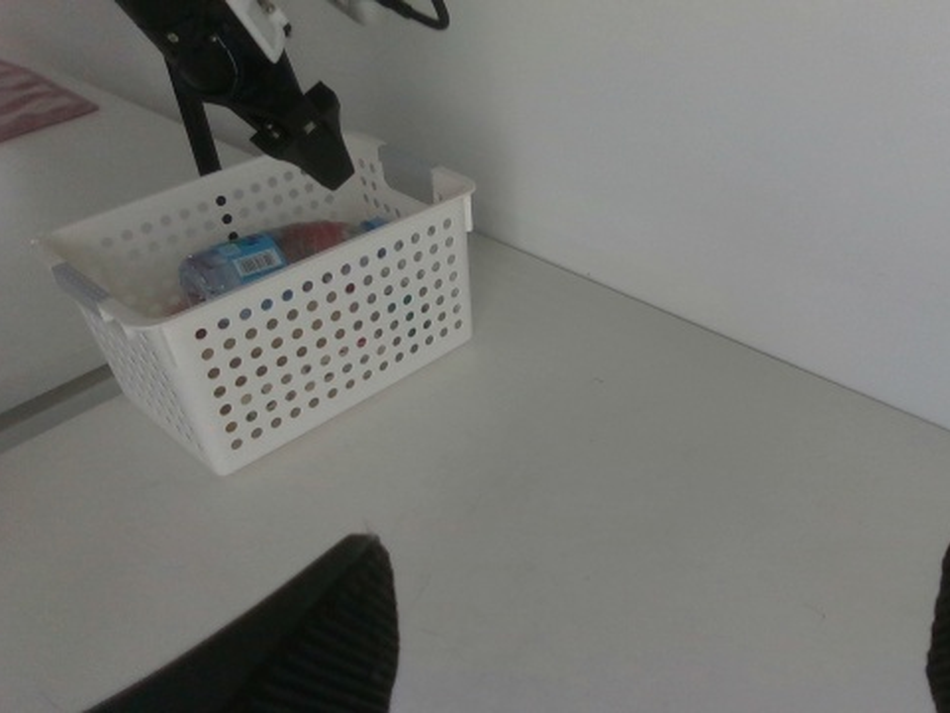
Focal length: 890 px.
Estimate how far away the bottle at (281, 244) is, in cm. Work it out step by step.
Real span: about 13.6 cm
Endpoints: (181, 285), (337, 222)
Span in pixels = sqrt((337 - 181)^2 + (285 - 222)^2) = 168 px
Depth = focal length * real span / span in pixels = 890 * 13.6 / 168 = 72.0 cm
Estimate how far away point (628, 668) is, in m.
0.505
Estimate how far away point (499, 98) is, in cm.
80.9
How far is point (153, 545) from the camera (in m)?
0.583
